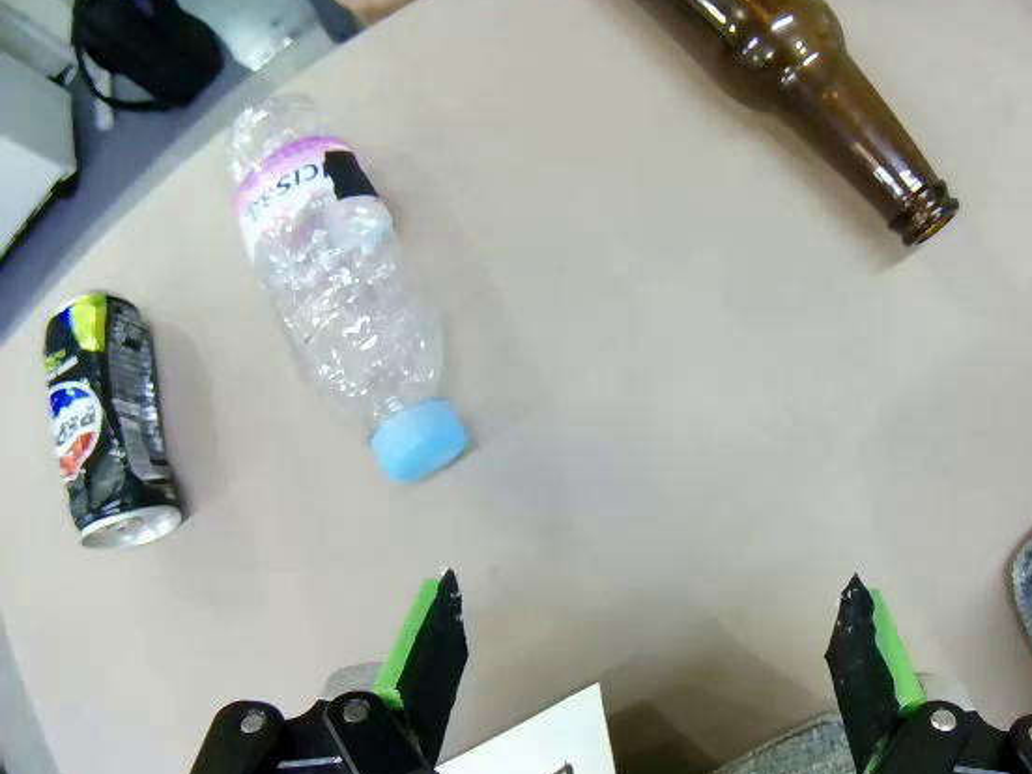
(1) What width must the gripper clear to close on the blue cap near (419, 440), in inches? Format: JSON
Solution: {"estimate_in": 1.2}
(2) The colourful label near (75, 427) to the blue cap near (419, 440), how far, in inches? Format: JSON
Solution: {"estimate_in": 6.7}
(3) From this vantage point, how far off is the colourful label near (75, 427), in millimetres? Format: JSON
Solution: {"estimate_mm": 236}
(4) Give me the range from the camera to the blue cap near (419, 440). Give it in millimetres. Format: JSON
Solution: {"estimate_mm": 222}
